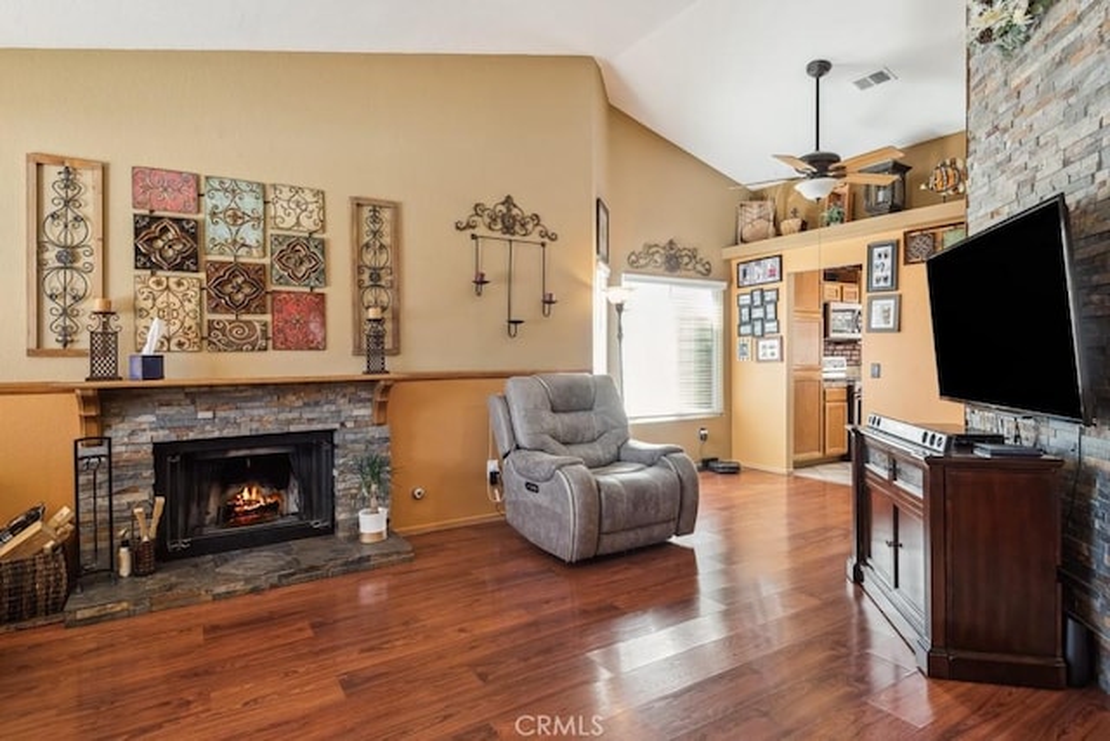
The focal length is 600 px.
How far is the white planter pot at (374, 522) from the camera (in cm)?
367.0
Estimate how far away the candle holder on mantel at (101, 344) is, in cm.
312.7
